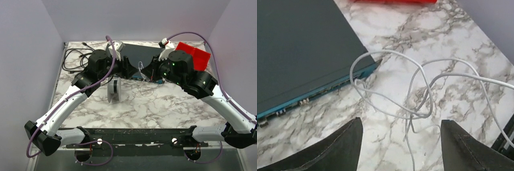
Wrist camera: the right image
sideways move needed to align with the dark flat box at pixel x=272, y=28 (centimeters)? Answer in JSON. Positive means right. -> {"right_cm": -24.2}
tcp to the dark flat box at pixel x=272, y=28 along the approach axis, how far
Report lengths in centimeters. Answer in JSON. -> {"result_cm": 28.8}
